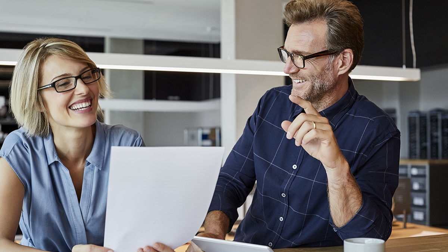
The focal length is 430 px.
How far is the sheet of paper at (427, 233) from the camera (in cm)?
244.5
